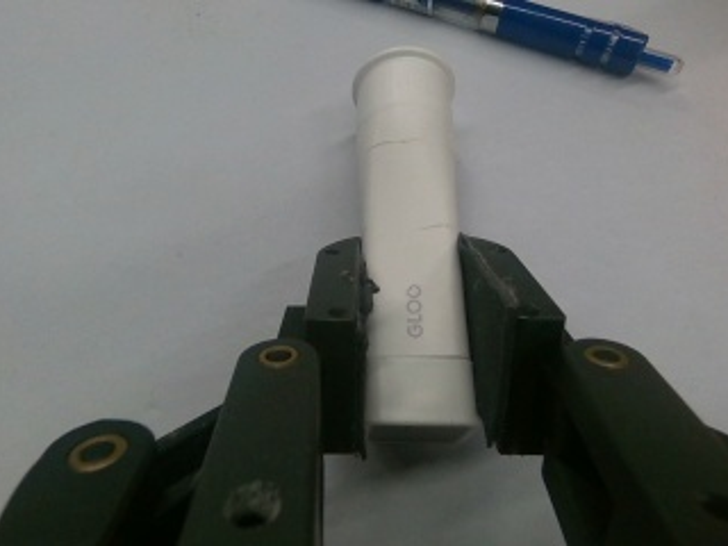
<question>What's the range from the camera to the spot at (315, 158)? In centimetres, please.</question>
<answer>Around 14 centimetres.</answer>
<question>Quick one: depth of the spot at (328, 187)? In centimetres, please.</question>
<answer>The spot at (328, 187) sits about 13 centimetres away.</answer>
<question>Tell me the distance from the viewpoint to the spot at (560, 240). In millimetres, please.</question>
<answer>Estimated at 120 millimetres.</answer>
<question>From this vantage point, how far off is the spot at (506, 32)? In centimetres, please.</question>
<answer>Somewhere near 15 centimetres.</answer>
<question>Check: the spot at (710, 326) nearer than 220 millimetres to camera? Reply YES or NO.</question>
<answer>YES</answer>
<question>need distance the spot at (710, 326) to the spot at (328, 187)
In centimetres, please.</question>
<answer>About 9 centimetres, straight-line.</answer>
